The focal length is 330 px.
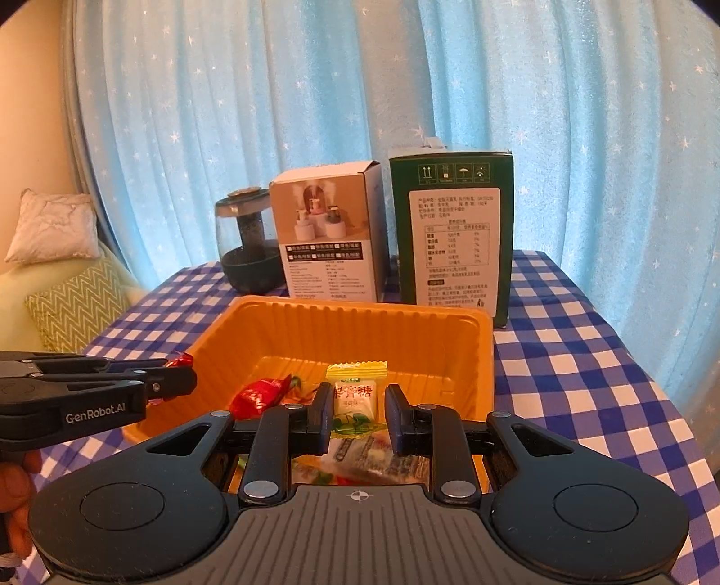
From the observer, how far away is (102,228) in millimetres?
1098

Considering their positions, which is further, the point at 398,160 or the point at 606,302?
the point at 606,302

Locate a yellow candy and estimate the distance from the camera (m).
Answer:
(355,397), 0.135 m

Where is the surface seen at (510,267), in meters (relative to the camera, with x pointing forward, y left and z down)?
(0.339, -0.165, -0.047)

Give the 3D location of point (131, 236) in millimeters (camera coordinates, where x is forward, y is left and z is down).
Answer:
(1125, 935, -306)

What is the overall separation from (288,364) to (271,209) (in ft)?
0.871

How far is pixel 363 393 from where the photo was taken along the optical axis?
0.449ft

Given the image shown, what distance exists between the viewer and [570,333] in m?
0.346

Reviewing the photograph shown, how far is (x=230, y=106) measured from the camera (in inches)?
27.02

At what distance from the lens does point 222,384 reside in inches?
12.42

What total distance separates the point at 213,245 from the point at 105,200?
2.176 ft

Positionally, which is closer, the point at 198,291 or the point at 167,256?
the point at 198,291

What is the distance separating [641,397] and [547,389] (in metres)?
0.109

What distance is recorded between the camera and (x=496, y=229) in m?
0.320

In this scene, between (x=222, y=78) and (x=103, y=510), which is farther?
(x=222, y=78)

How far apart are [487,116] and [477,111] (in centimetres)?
6.3

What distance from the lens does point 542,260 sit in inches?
21.01

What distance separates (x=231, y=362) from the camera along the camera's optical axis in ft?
1.092
